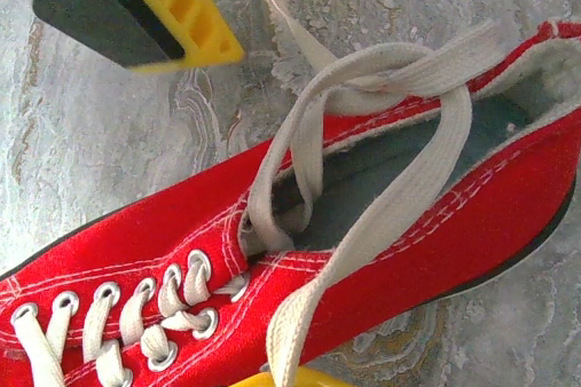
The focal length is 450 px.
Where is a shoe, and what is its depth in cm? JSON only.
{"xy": [390, 214], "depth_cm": 8.9}
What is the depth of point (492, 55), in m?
0.093
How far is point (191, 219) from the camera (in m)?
0.146
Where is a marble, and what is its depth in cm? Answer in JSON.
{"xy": [37, 136], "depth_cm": 22.7}
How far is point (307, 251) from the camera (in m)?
0.120
